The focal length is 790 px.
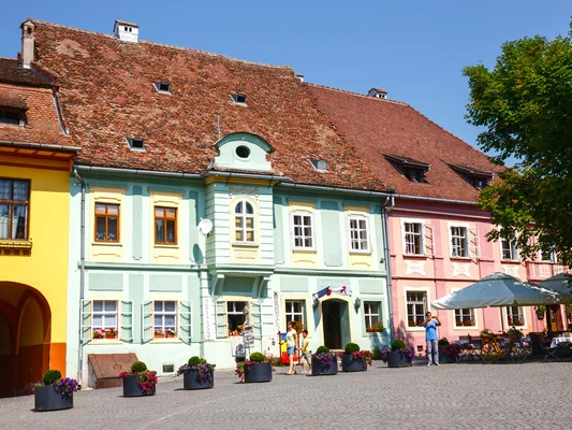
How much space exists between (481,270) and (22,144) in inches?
768

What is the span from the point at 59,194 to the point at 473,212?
17.7 m

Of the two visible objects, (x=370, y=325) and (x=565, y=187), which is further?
(x=370, y=325)

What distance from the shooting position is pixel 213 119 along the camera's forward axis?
97.8 feet

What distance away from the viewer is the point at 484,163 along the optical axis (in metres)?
37.3

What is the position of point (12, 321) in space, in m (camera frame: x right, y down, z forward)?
(-9.24, 3.60, 26.53)

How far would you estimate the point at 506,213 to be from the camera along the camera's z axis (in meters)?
25.7

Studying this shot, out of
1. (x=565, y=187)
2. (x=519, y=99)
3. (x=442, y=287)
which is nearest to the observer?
(x=565, y=187)

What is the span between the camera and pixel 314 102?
113ft

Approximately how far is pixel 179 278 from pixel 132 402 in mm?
9120

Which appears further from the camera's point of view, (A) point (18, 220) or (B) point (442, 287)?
(B) point (442, 287)

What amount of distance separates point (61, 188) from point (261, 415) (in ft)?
43.9

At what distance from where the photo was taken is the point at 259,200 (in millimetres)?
27175

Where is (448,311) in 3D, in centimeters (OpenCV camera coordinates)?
(658, 390, 3184)

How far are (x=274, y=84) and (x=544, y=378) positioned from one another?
2074cm

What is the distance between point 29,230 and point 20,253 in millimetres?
745

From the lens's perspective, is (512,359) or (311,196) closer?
(512,359)

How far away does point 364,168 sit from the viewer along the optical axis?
3096 centimetres

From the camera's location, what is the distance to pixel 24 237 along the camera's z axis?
2359 cm

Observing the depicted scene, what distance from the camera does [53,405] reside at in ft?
54.2

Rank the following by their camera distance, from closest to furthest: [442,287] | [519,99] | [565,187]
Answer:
1. [565,187]
2. [519,99]
3. [442,287]

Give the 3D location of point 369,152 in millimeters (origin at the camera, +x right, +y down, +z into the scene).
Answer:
(3545, -2659, 33238)

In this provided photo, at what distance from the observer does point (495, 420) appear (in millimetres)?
11341
